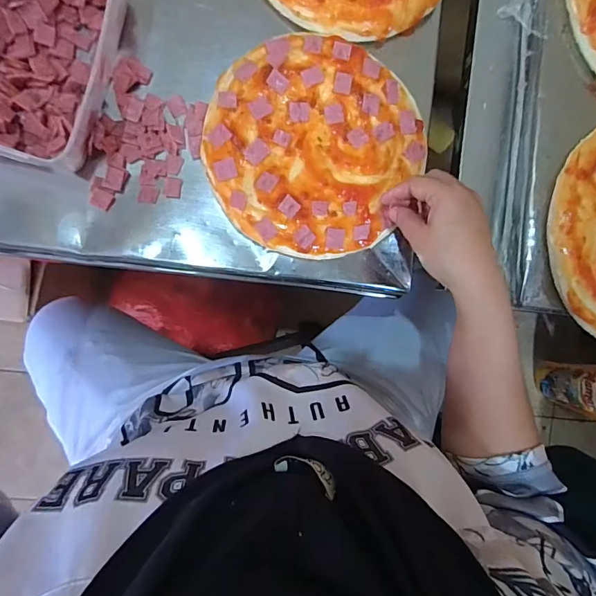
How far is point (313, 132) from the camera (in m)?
0.393
